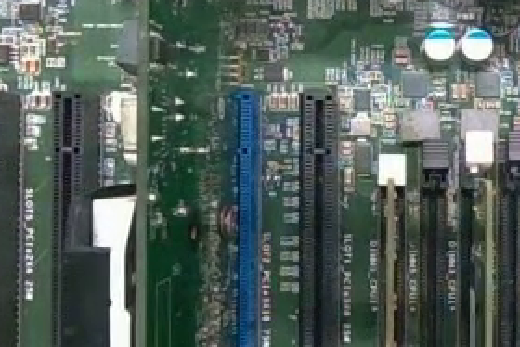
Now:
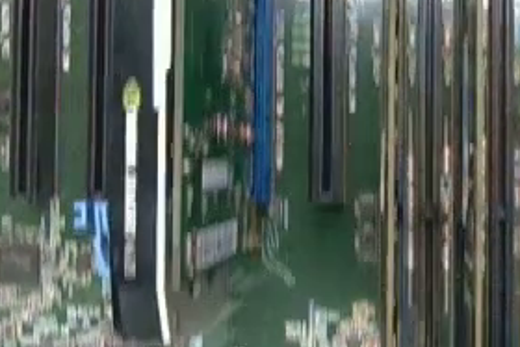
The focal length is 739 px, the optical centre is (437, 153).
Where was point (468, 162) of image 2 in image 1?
out of view
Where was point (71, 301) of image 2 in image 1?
out of view
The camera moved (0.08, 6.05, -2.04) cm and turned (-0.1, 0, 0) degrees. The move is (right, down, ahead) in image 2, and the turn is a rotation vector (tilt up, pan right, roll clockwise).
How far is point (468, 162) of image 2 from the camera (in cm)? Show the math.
In image 1: out of view, so can't triangulate
Depth ≈ 20.9 cm
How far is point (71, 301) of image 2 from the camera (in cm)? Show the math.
In image 1: out of view, so can't triangulate
Depth ≈ 20.5 cm
